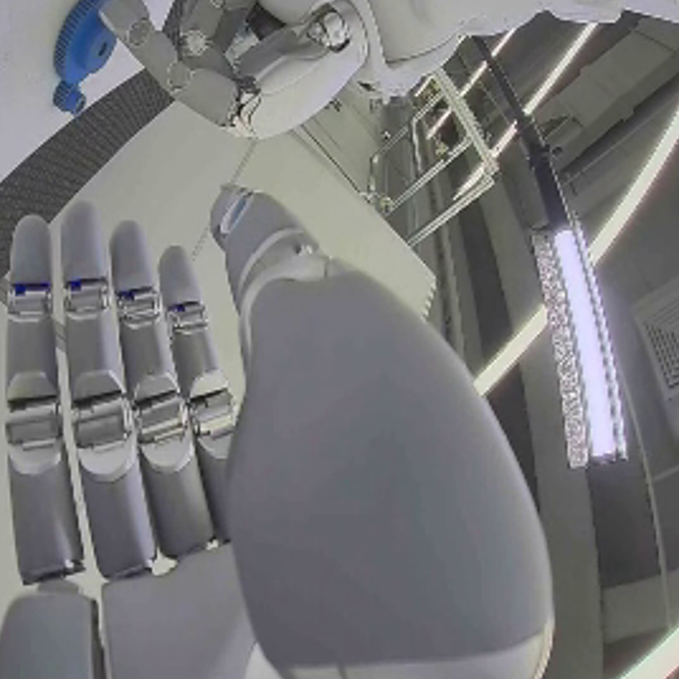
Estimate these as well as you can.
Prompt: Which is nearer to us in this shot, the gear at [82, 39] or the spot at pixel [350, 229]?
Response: The gear at [82, 39] is nearer the lens.

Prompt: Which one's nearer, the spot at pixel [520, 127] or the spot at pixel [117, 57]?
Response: The spot at pixel [117, 57].

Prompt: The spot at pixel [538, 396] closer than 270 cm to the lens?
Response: Yes

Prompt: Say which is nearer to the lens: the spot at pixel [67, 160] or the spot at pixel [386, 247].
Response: the spot at pixel [67, 160]

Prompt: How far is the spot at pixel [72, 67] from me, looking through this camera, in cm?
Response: Looks like 15.8 cm.

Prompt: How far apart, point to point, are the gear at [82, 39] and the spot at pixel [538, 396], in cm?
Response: The distance is about 212.7 cm.

